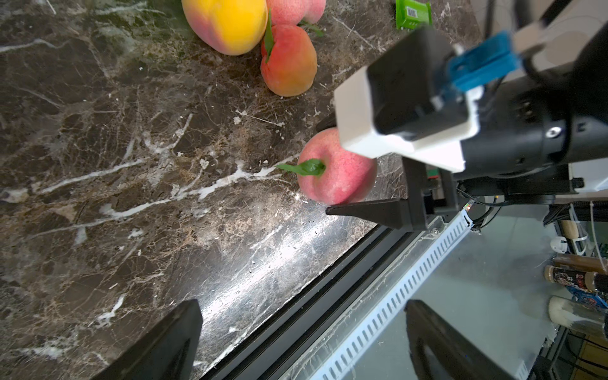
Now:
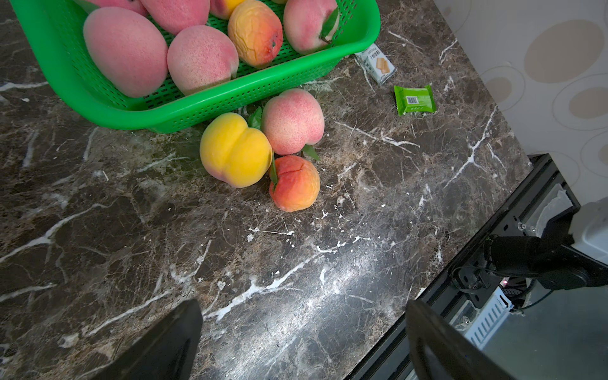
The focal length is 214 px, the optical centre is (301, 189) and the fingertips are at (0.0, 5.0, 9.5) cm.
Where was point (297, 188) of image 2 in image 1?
[296, 55]
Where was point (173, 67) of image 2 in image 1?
out of view
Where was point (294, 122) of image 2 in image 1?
out of view
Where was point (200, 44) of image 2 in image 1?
out of view
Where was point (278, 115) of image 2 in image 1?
out of view
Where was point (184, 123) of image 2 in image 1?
out of view
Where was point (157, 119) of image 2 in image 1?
out of view
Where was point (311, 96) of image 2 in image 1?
out of view
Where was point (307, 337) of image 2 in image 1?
[294, 229]
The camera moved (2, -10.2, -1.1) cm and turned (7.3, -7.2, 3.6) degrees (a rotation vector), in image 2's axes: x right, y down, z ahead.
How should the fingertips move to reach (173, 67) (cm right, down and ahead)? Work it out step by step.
In image 1: out of view, so can't triangulate
Depth: about 23.8 cm
Right of the camera: about -14.4 cm
Down from the camera: about -12.8 cm
Offset = (right, down, depth) - fingertips = (-14.4, -12.8, 23.8) - (0.0, 5.0, 9.5) = (-14.4, -17.8, 14.3) cm
Is that point where the fingertips would close? no
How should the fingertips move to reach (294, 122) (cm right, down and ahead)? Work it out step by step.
In image 1: out of view, so can't triangulate
Depth: about 25.6 cm
Right of the camera: about -0.8 cm
Down from the camera: about -7.5 cm
Offset = (right, down, depth) - fingertips = (-0.8, -7.5, 25.6) - (0.0, 5.0, 9.5) = (-0.8, -12.5, 16.1) cm
Is that point where the fingertips would close? no
